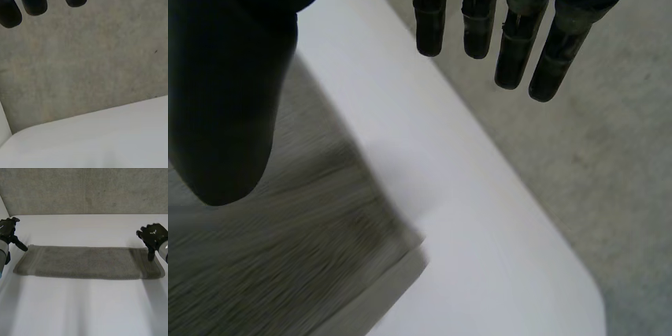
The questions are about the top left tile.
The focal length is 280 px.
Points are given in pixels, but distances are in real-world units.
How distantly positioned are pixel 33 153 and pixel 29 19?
280 mm

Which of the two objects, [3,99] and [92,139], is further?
[3,99]

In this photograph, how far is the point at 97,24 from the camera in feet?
1.92

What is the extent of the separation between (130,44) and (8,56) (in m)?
0.26

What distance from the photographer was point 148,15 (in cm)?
57.0

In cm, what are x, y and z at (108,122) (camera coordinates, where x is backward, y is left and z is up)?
(-53.1, -4.7, -7.4)

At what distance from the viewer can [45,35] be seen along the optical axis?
603mm

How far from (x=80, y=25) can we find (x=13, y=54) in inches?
6.22

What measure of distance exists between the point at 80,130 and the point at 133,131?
0.378 ft

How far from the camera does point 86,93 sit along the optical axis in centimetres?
61.8

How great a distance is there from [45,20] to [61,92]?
0.16m

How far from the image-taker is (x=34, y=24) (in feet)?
1.97

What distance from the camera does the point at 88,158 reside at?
1.345 feet

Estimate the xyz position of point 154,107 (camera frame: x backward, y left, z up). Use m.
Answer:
(-0.542, -0.141, -0.047)

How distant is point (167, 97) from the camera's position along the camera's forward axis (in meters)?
0.58

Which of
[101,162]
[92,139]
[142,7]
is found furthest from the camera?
[142,7]

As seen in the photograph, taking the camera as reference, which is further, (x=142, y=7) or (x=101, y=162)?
(x=142, y=7)

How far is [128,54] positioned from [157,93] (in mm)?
108

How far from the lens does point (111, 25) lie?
58.2 centimetres

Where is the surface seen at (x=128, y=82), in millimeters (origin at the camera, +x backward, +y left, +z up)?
(-603, -97, 2)

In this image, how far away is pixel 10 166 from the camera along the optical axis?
0.46 metres

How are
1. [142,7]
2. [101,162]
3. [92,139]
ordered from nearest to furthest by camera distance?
[101,162] < [92,139] < [142,7]

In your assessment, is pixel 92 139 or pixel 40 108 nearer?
pixel 92 139
